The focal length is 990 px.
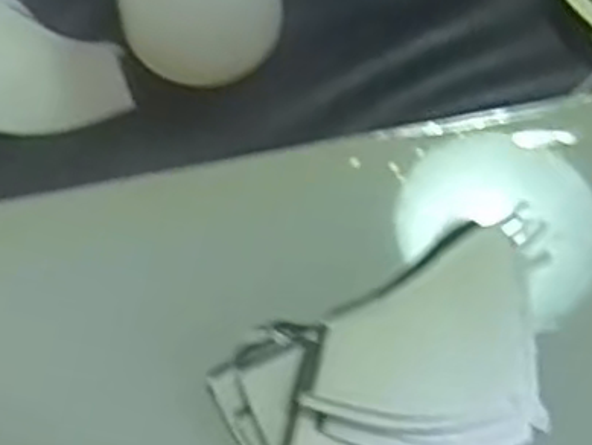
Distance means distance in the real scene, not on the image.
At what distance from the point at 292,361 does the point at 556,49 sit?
17.7 centimetres

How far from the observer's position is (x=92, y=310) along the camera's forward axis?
1.238 feet

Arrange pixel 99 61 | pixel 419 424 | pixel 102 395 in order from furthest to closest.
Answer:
1. pixel 99 61
2. pixel 102 395
3. pixel 419 424

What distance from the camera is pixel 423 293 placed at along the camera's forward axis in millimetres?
352

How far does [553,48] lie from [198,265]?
0.172 metres

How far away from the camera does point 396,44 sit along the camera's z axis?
1.394 feet

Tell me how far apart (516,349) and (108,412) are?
15.3 cm

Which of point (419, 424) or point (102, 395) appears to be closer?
point (419, 424)

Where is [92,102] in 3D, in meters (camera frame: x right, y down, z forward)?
(-0.084, -0.049, 0.408)

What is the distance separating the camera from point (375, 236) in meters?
0.380

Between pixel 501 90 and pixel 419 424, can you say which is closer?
pixel 419 424

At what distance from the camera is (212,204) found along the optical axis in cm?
38.9

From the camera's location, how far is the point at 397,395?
0.331 metres

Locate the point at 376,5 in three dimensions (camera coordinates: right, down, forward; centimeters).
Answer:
(3.4, -9.2, 43.1)

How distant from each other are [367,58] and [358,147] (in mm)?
53

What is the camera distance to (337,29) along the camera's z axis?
0.427m

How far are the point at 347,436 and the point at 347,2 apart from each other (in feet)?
0.642

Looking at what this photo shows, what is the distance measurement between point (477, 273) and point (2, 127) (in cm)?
19.8

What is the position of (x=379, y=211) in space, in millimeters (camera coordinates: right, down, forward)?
(32, -4, 382)

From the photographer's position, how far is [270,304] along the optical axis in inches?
14.96

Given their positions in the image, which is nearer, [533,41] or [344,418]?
[344,418]

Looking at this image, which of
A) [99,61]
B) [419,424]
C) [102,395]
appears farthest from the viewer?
[99,61]

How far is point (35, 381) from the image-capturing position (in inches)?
14.48
